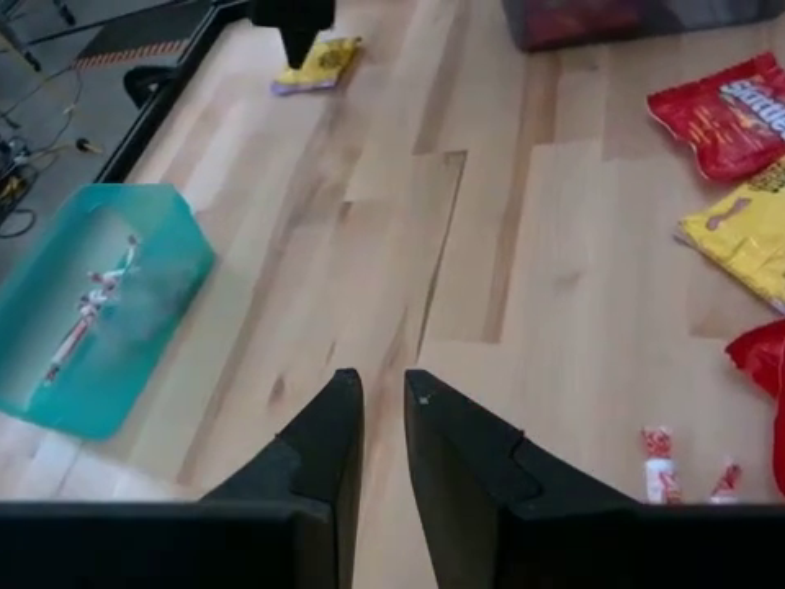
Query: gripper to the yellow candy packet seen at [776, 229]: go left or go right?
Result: Going by the photo, right.
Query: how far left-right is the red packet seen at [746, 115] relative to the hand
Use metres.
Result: Just about 0.222 m right.
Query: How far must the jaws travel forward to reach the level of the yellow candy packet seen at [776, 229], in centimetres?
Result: Roughly 14.8 cm.
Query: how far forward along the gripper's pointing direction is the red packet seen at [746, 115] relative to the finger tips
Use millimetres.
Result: Around 218 mm to go.
